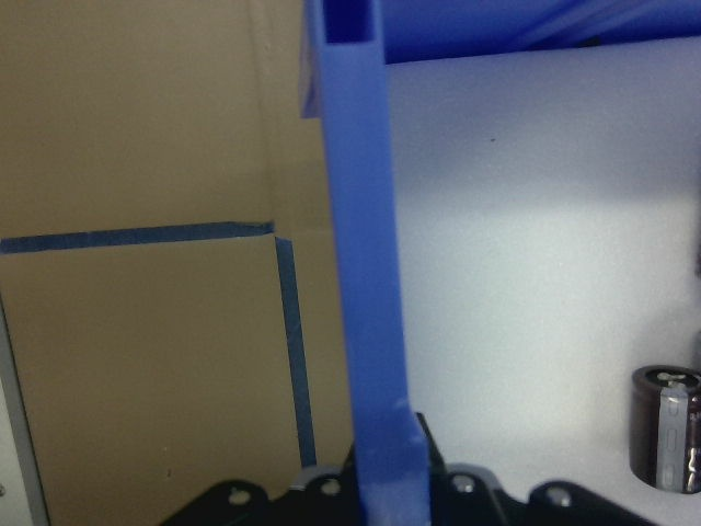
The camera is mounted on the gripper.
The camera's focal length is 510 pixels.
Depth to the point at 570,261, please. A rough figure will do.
30 centimeters.
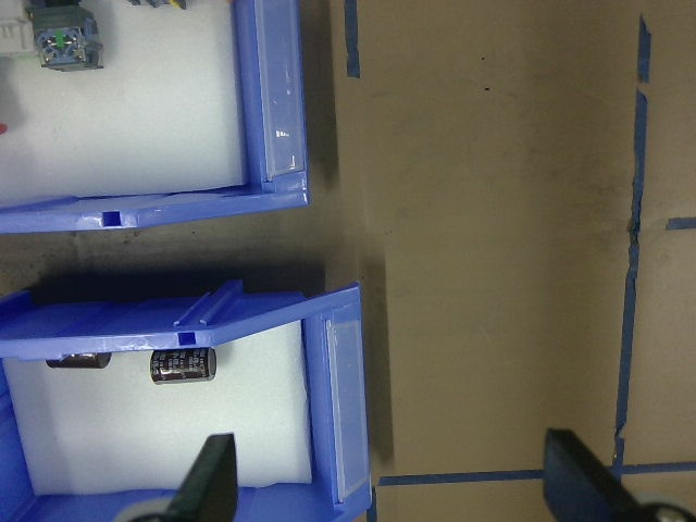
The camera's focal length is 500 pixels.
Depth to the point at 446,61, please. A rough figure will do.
41 centimeters.
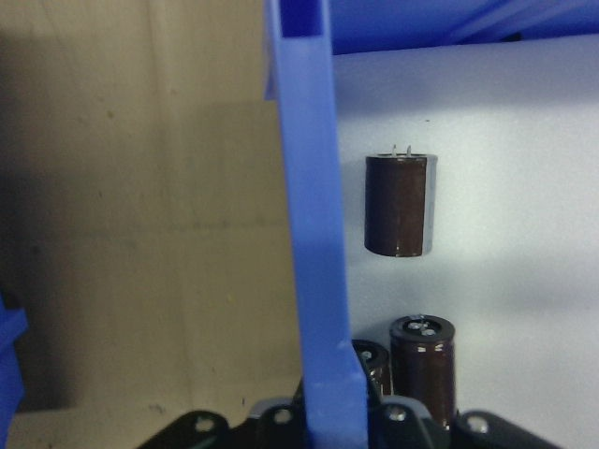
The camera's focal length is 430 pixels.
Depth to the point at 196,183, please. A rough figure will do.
28 centimeters.
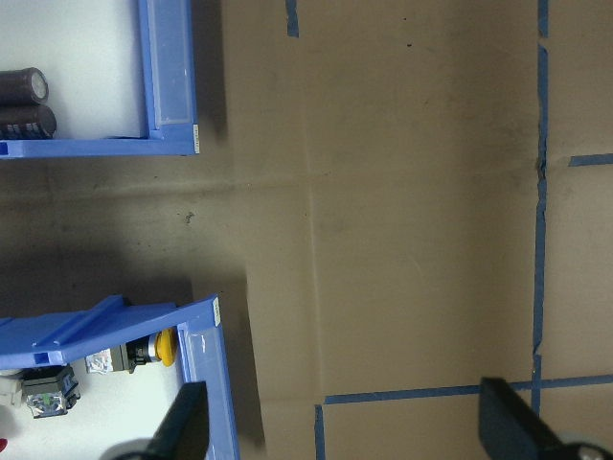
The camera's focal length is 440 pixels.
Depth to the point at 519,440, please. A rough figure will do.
12 centimeters.
